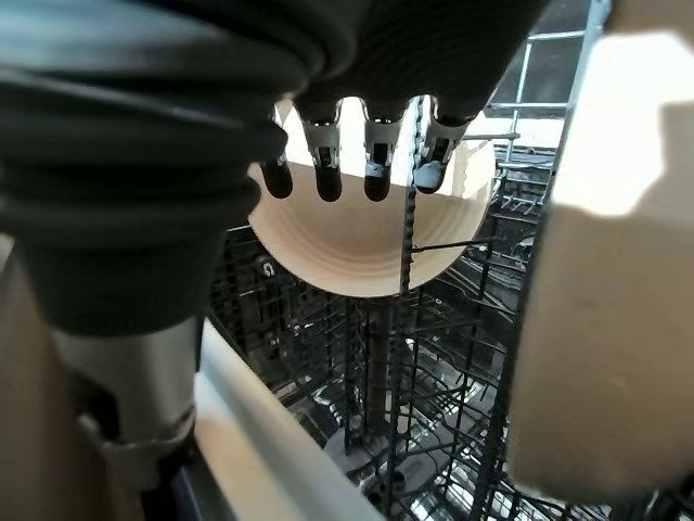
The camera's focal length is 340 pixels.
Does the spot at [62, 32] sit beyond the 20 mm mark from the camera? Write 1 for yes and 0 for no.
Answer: 1
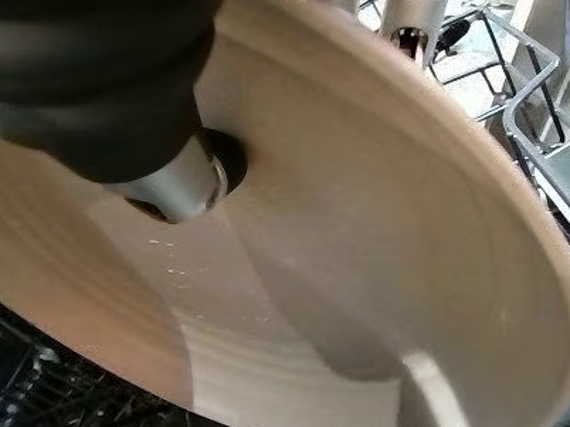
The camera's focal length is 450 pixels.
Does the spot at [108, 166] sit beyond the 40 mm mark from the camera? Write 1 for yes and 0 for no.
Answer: 1
